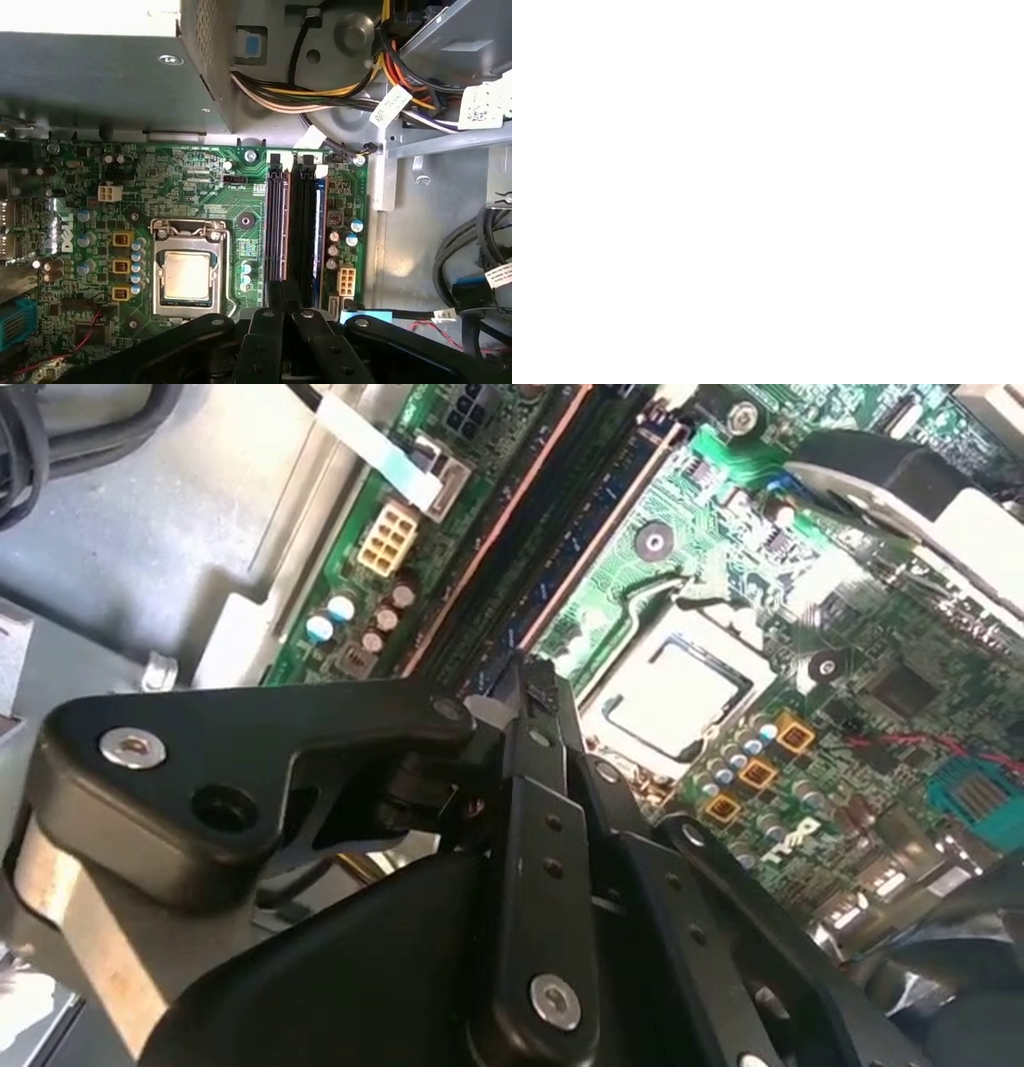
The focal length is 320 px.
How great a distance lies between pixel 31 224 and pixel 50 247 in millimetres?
20

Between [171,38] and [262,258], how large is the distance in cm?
16.7

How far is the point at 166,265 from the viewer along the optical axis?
210 mm

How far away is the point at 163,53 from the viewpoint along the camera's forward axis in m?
0.077

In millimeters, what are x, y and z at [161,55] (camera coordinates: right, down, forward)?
(-24, -35, 78)

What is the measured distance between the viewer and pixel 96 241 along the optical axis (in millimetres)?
214

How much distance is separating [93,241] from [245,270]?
104 mm

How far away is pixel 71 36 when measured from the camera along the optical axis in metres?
0.069

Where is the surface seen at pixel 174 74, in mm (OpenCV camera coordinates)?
(-24, -35, 92)

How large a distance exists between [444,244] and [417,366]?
0.166 meters

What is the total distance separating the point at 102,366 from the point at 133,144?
15.8 centimetres

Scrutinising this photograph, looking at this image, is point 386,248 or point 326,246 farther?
point 386,248

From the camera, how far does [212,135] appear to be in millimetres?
217

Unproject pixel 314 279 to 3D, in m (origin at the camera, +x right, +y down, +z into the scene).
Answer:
(0.037, 0.053, 0.199)

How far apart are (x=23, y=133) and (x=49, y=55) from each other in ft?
0.547

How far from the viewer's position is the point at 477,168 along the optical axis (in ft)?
0.749

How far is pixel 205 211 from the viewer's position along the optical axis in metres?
0.212

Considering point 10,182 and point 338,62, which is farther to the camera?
point 338,62

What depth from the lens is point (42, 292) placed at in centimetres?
21.6

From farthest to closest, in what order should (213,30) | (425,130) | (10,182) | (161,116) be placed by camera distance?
1. (425,130)
2. (10,182)
3. (161,116)
4. (213,30)

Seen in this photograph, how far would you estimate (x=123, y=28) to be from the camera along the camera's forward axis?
0.220 feet

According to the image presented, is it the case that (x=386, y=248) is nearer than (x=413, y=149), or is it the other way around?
(x=413, y=149)

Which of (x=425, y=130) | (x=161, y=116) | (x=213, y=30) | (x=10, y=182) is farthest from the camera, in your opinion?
(x=425, y=130)
